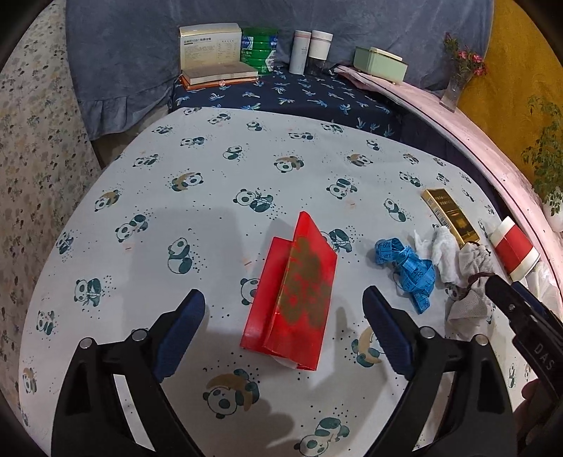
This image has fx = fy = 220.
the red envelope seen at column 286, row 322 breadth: 5.0 cm
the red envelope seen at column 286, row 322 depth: 10.1 cm
